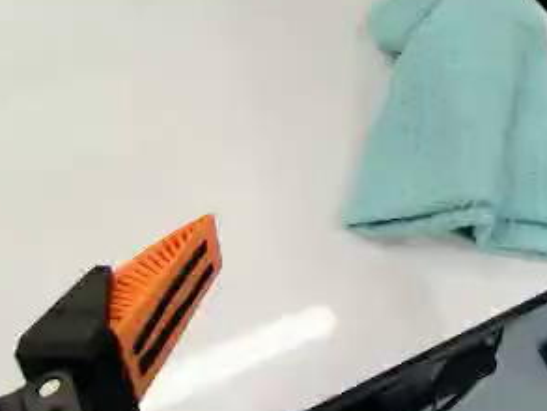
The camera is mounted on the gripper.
Q1. In this photo, does point column 364, row 126 lie less than 30 in from the point the shot was taken from?
A1. Yes.

Q2. Point column 154, row 365 vs point column 383, row 159: is the first one nearer the camera?
A2. Yes.

Q3. From where the camera is, is point column 480, row 81 the more distant one compared to point column 25, row 354?
A3. Yes.

Q4. how far point column 480, row 81 from point column 383, row 159
Report lengths in inches.
A4. I'd say 3.4 in.

Q5. the camera and point column 398, row 83 less than 30 in apart?
A5. Yes.

Q6. Quick sanity check: point column 53, row 387 more than 10 in out from the camera?
A6. No.

